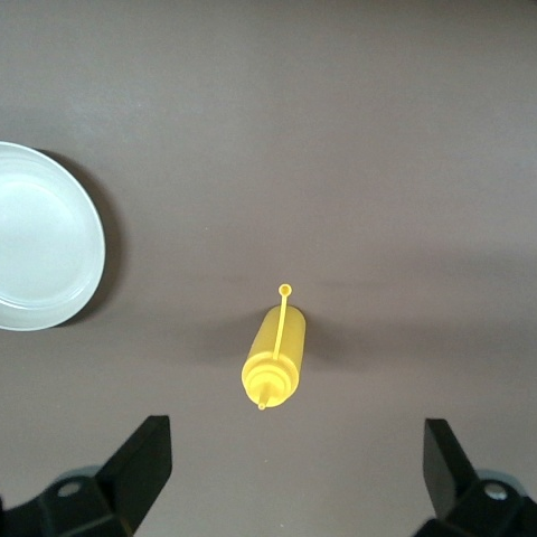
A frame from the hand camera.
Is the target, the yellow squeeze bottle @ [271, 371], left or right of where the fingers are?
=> left
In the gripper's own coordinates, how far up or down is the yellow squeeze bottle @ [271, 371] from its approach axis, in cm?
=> down: 4.1
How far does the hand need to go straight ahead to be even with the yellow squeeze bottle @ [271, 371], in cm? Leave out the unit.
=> 17.6
